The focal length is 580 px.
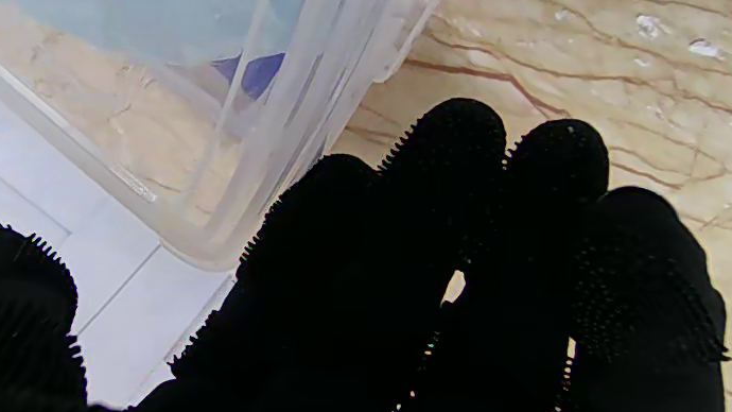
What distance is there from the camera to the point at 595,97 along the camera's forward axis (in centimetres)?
19.2

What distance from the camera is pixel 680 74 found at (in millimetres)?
178

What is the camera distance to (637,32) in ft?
0.574

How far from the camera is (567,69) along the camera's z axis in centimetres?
19.0

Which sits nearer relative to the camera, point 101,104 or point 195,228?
point 101,104

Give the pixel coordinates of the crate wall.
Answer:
[330, 31]

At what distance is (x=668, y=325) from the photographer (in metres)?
0.101

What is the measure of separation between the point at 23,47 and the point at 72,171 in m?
0.089

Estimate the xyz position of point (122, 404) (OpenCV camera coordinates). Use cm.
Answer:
(-14.0, 11.4, 31.6)

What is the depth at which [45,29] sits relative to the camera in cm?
29.6

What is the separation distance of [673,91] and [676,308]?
3.98 inches

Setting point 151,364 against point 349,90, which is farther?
point 151,364

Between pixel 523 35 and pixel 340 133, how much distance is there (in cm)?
8.7

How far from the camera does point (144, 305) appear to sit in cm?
34.8

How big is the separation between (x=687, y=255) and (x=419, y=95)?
0.128m

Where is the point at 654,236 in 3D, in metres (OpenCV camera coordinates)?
(0.046, 0.005, 0.106)

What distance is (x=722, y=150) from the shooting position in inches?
7.35

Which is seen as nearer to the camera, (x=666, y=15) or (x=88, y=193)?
(x=666, y=15)
